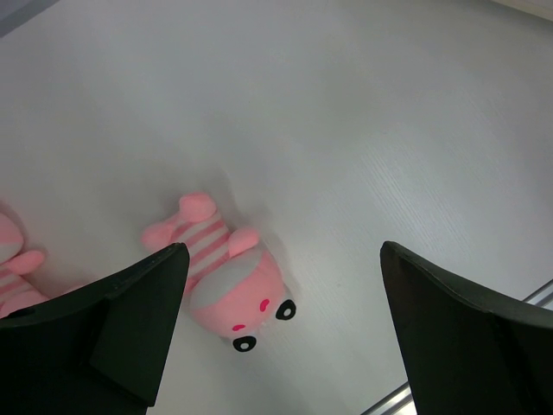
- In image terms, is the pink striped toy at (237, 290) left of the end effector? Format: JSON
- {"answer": true}
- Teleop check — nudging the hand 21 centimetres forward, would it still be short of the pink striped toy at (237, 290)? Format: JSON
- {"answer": false}
